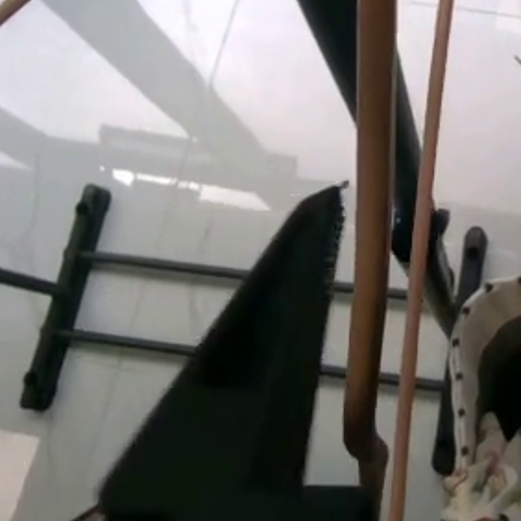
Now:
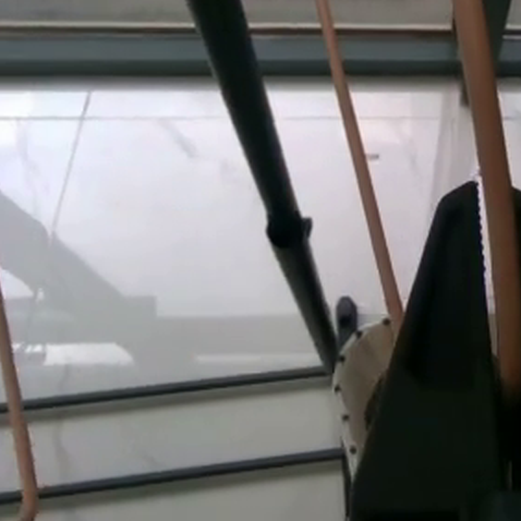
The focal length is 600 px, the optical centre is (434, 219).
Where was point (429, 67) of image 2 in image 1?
out of view
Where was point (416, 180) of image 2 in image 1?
out of view
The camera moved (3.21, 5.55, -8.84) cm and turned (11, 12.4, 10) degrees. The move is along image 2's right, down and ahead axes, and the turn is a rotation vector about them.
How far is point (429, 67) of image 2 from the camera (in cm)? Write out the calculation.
Same point in image 1: out of view, so can't triangulate
Depth: about 132.7 cm
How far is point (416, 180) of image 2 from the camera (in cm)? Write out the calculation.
Same point in image 1: out of view, so can't triangulate
Depth: about 124.8 cm
